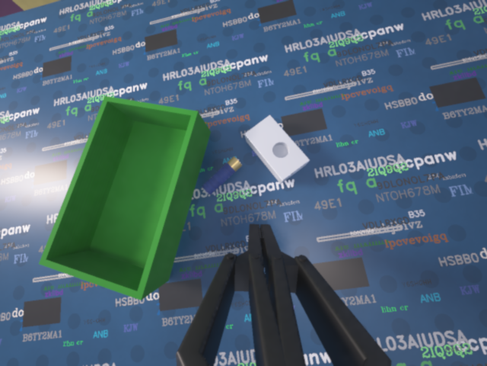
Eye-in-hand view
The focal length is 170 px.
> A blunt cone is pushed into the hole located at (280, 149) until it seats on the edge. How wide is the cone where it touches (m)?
0.018 m
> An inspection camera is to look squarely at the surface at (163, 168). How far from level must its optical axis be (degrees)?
90°
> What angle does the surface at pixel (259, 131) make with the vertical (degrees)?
90°
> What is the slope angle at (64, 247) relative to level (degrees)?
90°
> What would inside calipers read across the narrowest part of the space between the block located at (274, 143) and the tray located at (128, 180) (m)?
0.047 m
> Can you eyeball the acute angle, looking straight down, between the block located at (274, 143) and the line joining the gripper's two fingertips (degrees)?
52°
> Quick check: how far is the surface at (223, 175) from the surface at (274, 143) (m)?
0.065 m
